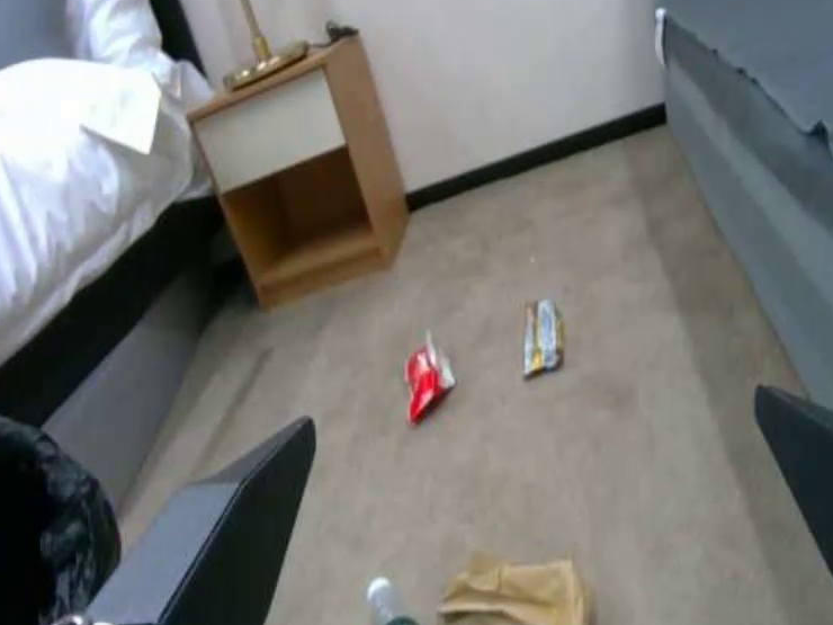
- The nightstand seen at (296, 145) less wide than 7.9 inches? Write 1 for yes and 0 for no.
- 0
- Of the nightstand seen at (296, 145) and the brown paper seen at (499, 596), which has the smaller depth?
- the brown paper
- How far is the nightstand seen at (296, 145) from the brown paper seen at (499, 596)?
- about 1101 millimeters
